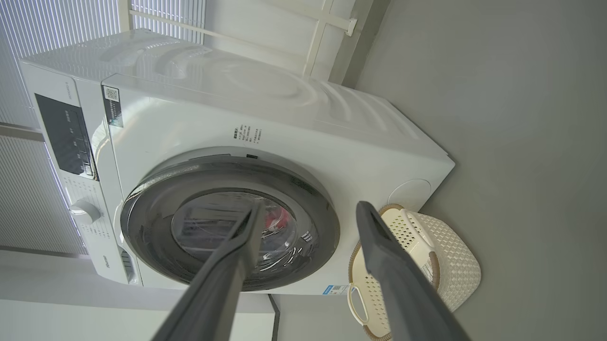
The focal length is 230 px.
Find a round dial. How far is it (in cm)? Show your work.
Position in the image: (85, 211)
Edge pixels: (76, 201), (92, 223)
Apparent size = √((92 − 76)² + (223 − 201)²) = 27 px
Physical size ≈ 5.7 cm
Distance = focal length × physical size ÷ apparent size = 230 × 5.7 ÷ 27 = 48.6 cm
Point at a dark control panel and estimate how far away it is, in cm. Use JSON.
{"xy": [64, 135], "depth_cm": 39.8}
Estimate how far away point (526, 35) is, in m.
0.410
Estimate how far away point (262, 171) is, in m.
0.411
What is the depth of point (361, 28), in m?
1.021
